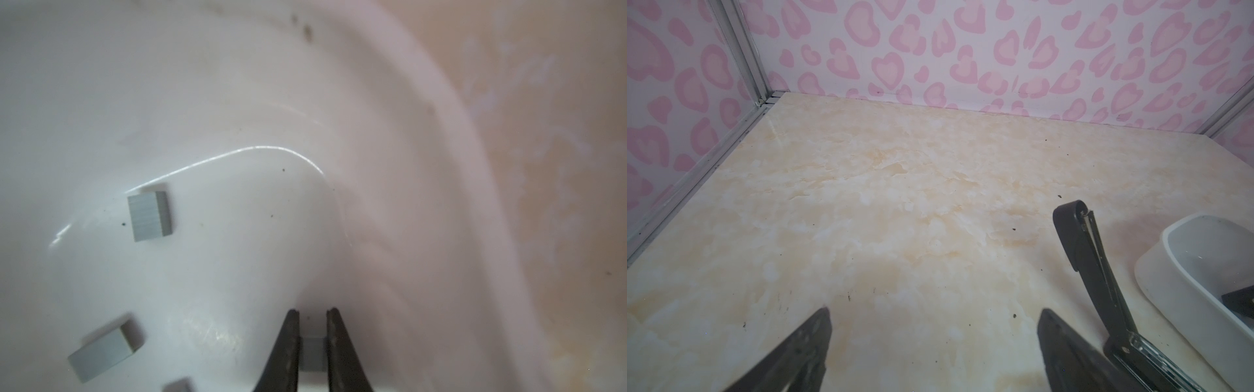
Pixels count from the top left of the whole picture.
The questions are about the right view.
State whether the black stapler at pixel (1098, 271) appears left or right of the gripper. right
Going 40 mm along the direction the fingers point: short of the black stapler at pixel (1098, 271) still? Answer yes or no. yes
